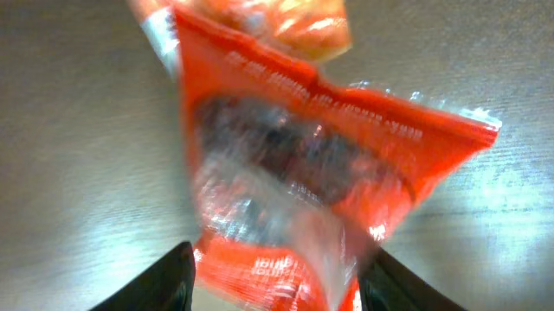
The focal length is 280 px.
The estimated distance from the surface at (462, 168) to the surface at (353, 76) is 8.1 centimetres.
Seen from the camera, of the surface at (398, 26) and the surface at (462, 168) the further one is the surface at (462, 168).
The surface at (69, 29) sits 14.1 centimetres from the camera.
